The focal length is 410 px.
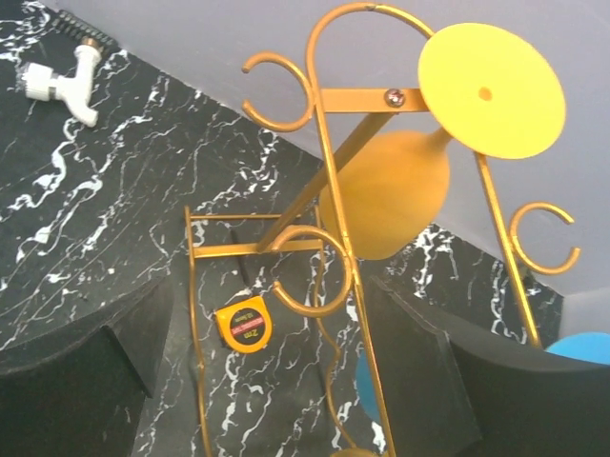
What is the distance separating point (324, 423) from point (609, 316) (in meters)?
0.419

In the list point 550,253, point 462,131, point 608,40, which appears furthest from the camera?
point 550,253

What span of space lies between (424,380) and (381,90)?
140 mm

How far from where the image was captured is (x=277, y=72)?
18.39 inches

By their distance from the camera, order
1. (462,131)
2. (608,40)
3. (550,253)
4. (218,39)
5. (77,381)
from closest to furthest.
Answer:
(77,381)
(462,131)
(608,40)
(218,39)
(550,253)

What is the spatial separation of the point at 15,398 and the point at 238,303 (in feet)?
1.331

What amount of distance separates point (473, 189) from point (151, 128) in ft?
1.343

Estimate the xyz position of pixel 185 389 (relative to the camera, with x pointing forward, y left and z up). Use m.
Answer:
(0.426, 0.127, -0.171)

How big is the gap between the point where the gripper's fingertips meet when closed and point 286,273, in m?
0.358

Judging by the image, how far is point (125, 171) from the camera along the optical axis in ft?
1.529

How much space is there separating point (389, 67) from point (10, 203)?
0.416m

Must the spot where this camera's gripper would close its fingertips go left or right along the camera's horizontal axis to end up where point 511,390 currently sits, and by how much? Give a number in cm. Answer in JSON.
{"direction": "right", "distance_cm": 4.8}

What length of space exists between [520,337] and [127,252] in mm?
547

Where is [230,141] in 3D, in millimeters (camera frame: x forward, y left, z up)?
(527, 97, 112)

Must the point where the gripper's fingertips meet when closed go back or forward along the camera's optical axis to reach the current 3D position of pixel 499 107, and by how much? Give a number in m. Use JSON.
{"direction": "forward", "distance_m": 0.052}

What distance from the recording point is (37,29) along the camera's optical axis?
0.474 metres

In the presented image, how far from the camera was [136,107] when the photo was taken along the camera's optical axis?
0.494m

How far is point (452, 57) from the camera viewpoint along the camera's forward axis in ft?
0.663

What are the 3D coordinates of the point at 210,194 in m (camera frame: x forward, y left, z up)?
(0.497, 0.116, 0.041)

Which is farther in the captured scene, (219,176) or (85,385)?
(219,176)

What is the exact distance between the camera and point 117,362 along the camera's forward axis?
9.1 cm

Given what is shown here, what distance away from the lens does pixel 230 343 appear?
0.438 metres

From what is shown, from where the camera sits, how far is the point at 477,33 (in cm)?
21.2

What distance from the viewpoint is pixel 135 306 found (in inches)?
4.14

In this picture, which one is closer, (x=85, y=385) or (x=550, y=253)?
(x=85, y=385)

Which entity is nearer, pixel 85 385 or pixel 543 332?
pixel 85 385

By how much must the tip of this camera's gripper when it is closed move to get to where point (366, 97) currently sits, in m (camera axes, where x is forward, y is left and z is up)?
(0.038, -0.046, 0.077)
